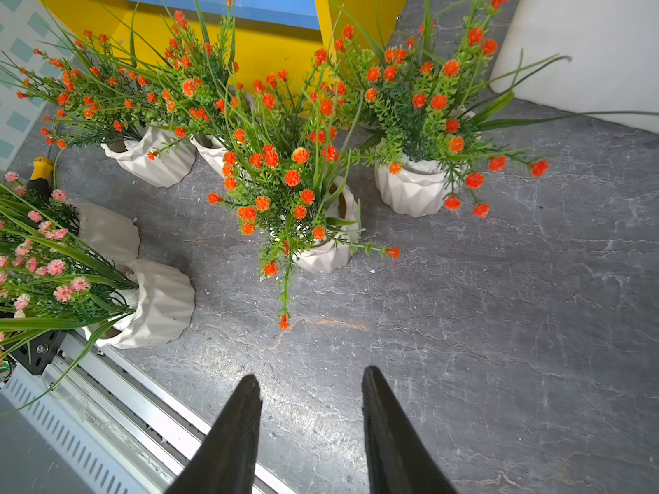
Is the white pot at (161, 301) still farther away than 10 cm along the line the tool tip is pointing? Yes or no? Yes.
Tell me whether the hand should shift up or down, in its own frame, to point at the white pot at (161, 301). Down.
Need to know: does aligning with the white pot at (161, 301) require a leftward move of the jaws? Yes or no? Yes.
